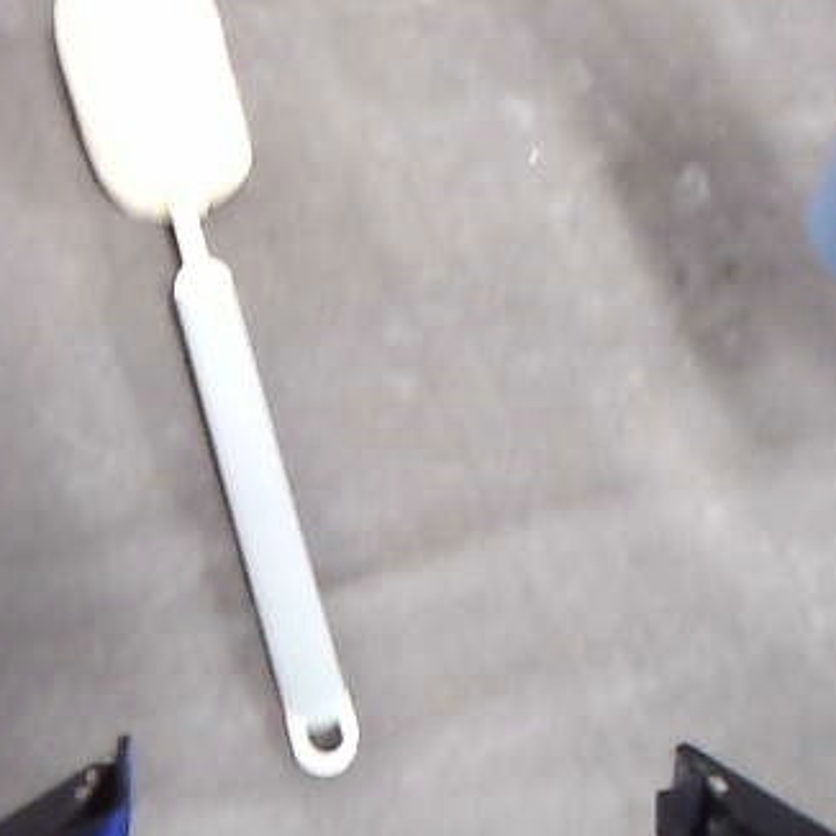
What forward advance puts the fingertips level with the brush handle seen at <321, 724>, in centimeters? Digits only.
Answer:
19.0
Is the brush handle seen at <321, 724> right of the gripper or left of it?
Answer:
left
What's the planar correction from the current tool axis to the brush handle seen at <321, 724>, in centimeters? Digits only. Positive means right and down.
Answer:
-2.4, 9.7
